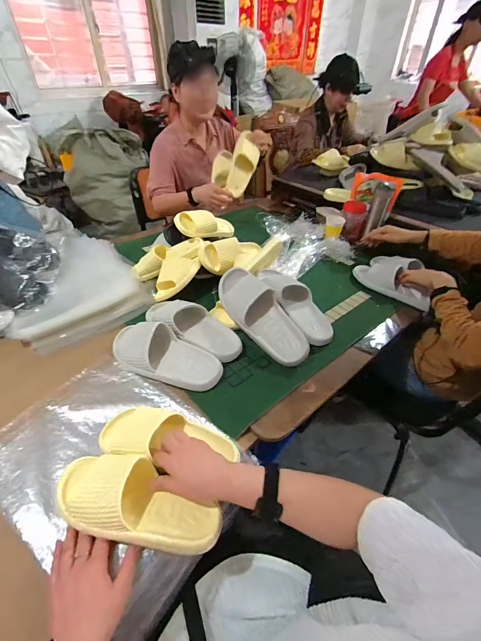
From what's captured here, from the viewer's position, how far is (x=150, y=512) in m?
0.449

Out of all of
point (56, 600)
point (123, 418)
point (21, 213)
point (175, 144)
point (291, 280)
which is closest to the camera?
point (56, 600)

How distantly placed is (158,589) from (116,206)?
8.612 ft

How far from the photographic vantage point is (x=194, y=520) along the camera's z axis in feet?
1.480

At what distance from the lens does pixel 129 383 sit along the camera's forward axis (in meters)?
0.659

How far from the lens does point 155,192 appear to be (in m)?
1.398

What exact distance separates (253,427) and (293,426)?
7.8 centimetres

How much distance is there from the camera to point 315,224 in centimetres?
134.0

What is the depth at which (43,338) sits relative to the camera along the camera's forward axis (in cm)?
74.5

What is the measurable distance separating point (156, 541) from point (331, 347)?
21.13 inches

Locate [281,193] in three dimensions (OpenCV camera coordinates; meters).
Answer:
(0.228, -0.705, 1.673)

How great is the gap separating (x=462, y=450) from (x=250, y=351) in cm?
126.6

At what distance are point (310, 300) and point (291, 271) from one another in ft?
0.755

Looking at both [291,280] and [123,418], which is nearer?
[123,418]

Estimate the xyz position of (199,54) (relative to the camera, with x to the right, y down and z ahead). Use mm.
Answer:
(-155, -1012, 1149)

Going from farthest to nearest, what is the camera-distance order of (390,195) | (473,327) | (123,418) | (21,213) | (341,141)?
(341,141) > (390,195) > (21,213) > (473,327) > (123,418)

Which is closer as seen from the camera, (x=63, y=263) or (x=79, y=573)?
(x=79, y=573)

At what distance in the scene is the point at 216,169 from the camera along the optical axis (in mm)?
1360

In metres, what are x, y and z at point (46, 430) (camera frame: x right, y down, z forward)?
(-0.368, 0.208, 0.574)

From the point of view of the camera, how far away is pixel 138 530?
43.0cm

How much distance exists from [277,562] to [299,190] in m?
1.561

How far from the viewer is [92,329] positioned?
78.8cm

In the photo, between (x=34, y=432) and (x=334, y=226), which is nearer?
(x=34, y=432)
